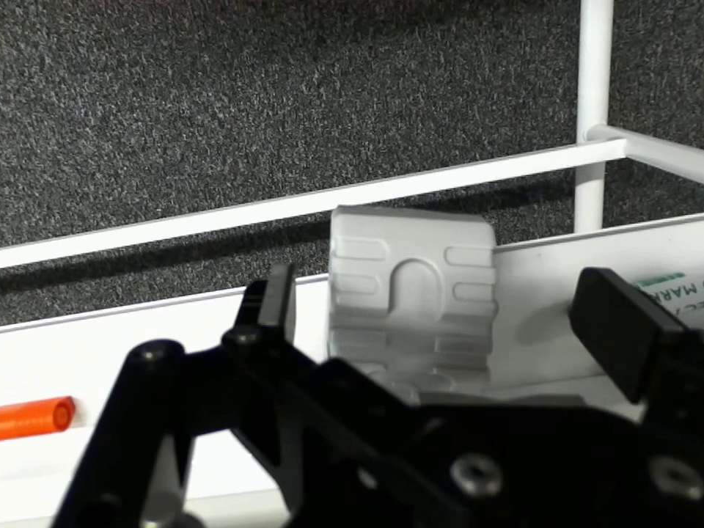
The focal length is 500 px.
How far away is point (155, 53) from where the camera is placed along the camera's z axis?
2.600 ft

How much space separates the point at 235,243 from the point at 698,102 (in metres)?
0.815

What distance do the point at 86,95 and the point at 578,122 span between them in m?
0.784

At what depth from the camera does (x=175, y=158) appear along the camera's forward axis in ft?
2.810

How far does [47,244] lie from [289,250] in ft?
1.296

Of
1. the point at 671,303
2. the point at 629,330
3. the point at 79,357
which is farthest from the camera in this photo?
the point at 79,357

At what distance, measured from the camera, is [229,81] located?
81.2cm

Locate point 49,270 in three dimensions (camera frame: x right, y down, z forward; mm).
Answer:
(-580, 12, 933)

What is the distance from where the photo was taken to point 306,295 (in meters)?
0.237

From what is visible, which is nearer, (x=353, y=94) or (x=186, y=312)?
(x=186, y=312)

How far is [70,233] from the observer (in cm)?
90.3

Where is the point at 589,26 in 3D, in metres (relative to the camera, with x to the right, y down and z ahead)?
(0.324, -0.327, 0.707)

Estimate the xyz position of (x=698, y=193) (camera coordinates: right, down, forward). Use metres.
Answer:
(0.599, -0.123, 0.904)

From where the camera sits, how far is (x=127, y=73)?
2.634 ft

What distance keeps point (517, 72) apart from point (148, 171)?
0.640 metres

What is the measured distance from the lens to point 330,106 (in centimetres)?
83.1

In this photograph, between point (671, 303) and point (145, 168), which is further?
point (145, 168)

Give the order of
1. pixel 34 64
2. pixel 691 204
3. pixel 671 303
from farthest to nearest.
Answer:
pixel 691 204 > pixel 34 64 > pixel 671 303

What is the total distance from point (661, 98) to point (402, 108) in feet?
1.373

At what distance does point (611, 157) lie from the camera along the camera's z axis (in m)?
0.667

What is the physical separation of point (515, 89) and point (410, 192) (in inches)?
12.10

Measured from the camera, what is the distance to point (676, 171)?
1.860ft
